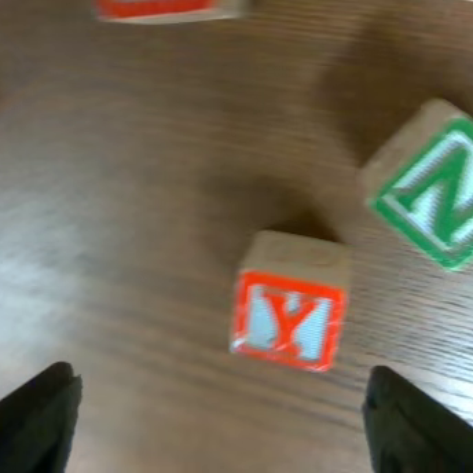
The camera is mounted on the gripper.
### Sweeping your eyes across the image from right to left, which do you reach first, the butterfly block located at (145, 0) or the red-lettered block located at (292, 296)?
the red-lettered block

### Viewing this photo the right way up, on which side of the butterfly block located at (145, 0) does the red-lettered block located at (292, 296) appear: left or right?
right

